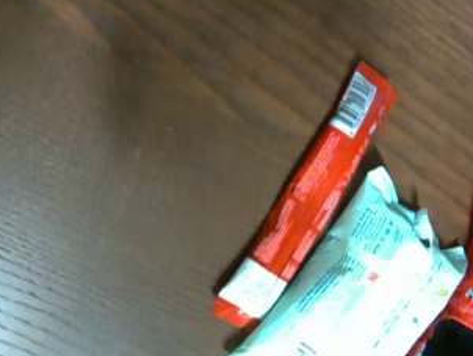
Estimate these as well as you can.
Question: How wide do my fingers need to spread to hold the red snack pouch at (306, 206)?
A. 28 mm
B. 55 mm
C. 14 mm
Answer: A. 28 mm

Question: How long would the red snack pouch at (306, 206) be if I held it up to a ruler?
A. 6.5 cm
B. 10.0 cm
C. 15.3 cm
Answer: C. 15.3 cm

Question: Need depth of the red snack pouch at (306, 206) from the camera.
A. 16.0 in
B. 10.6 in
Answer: B. 10.6 in

